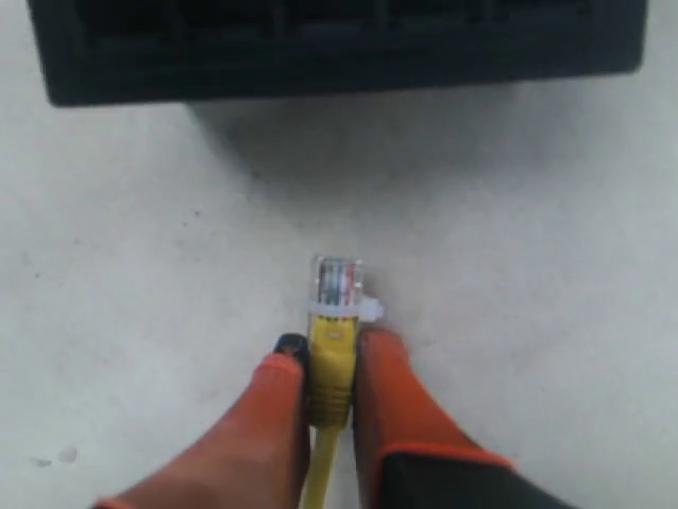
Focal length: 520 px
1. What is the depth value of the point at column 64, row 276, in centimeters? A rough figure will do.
14 centimeters.
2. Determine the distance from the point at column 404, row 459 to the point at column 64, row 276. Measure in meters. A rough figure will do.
About 0.11 meters apart.
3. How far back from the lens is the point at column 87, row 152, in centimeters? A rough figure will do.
The depth is 13 centimeters.
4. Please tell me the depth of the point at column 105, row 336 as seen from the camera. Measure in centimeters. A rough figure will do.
14 centimeters from the camera.
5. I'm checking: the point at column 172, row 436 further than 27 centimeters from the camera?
No
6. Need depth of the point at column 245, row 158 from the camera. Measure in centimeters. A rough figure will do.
Depth: 13 centimeters.
